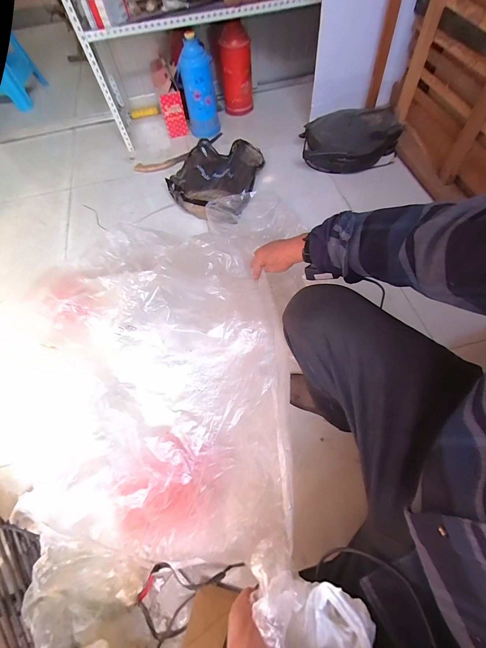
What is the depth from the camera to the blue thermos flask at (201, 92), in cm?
124.8
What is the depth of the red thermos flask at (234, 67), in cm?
130.0
